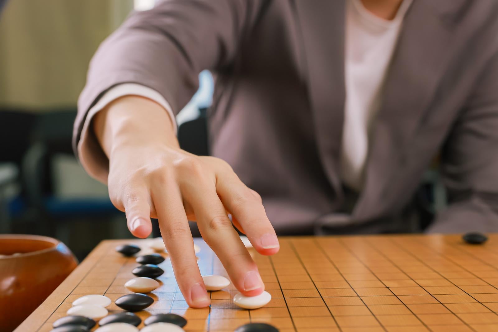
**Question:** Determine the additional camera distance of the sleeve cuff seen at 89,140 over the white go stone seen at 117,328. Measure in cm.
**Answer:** 15.4

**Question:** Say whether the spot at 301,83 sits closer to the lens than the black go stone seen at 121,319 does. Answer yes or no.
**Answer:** No

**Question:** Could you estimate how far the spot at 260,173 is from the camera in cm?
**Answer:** 66.4

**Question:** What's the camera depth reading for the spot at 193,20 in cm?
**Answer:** 60.8

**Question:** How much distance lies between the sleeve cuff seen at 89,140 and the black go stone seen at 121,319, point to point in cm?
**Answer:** 18.0

